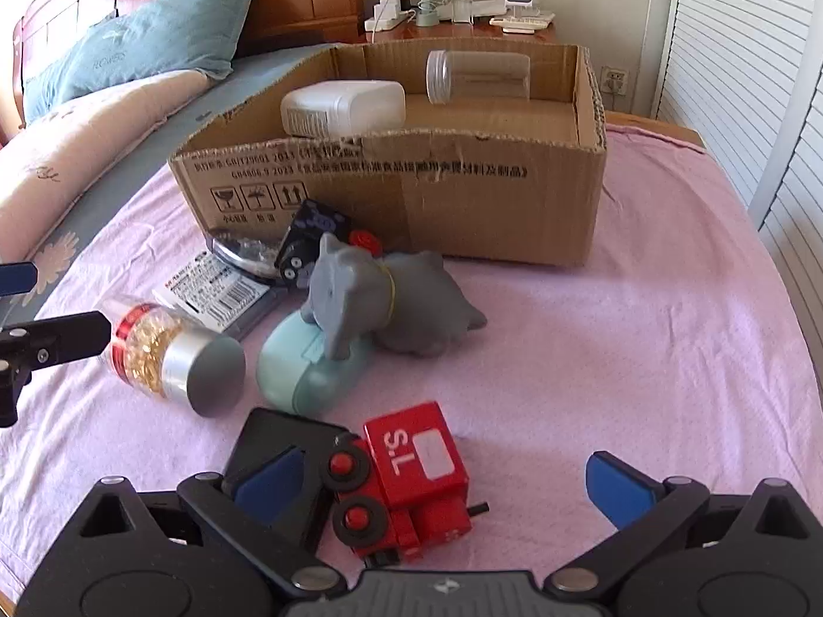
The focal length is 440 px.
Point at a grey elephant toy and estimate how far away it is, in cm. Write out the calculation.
Position in the image: (403, 297)
Opposite edges: (309, 292), (485, 324)
Apparent size = sqrt((485 - 309)^2 + (324 - 292)^2) = 179 px
Physical size: about 8.0 cm
Depth = focal length * physical size / apparent size = 440 * 8.0 / 179 = 19.7 cm
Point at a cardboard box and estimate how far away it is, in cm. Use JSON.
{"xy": [476, 177], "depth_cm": 19.7}
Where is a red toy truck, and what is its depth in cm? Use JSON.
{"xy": [400, 479], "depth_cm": 14.4}
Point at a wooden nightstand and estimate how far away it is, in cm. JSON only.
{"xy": [482, 28], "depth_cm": 85.5}
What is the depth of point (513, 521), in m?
0.16
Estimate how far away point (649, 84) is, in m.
1.04
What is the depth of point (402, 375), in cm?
20.1
